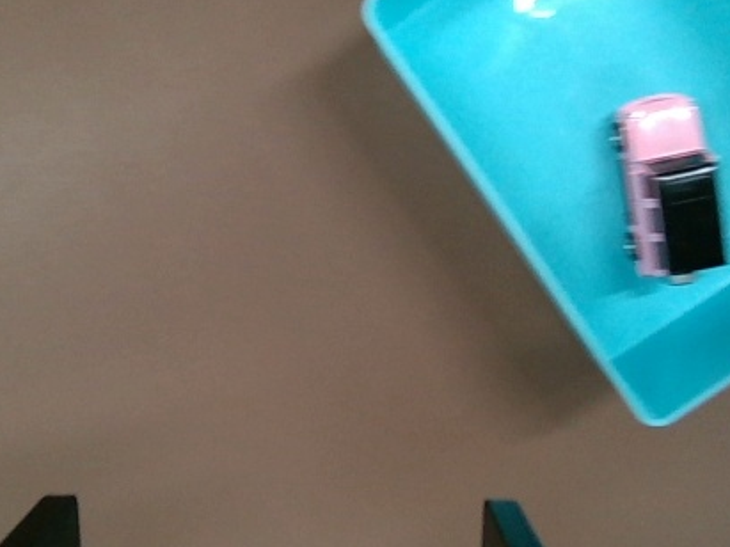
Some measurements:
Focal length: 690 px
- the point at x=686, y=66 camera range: 49.8 centimeters
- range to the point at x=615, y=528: 54.9 centimeters
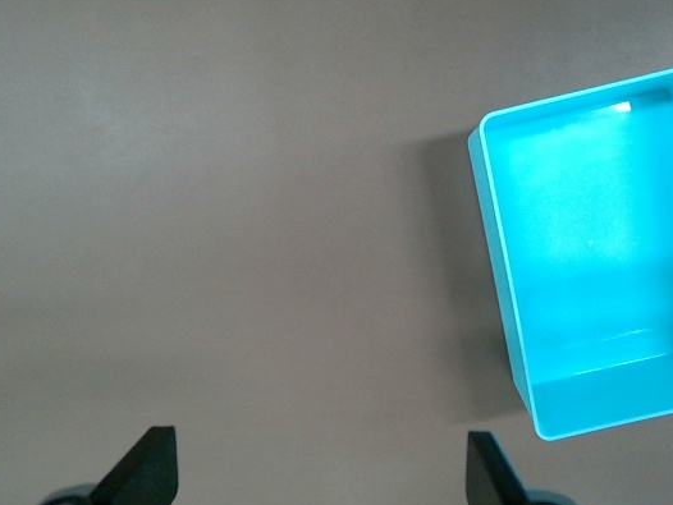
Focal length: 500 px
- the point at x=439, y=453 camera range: 58.2 centimeters
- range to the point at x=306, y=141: 53.6 centimeters
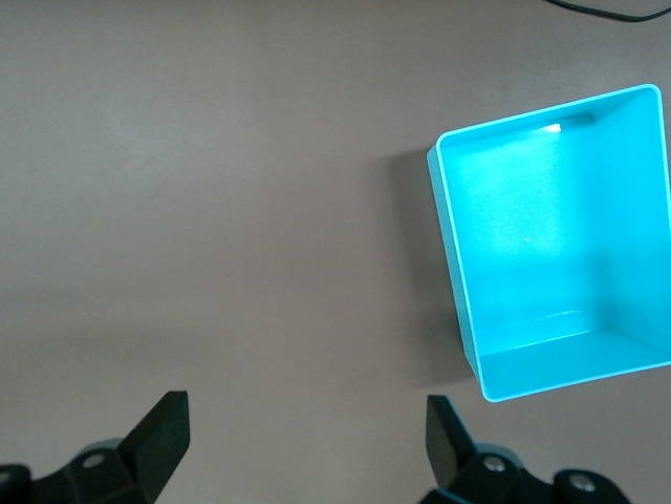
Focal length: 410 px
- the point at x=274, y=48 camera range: 51.0 centimeters
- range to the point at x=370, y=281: 55.9 centimeters
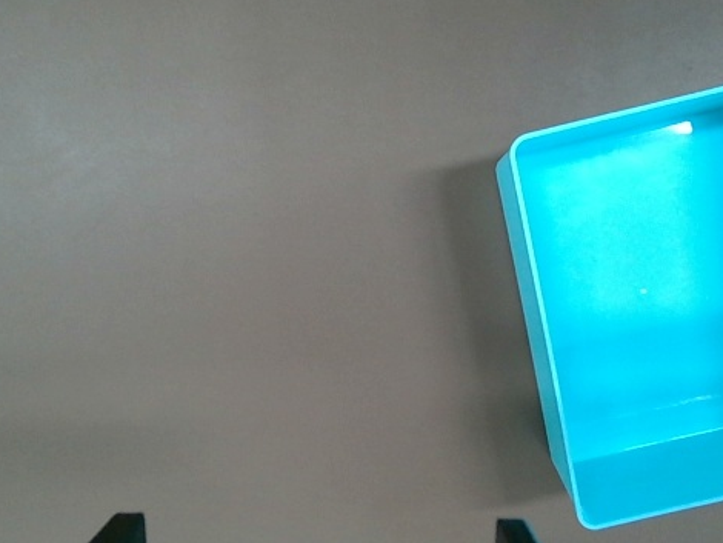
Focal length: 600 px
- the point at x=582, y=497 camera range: 49.4 centimeters
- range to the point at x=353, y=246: 54.6 centimeters
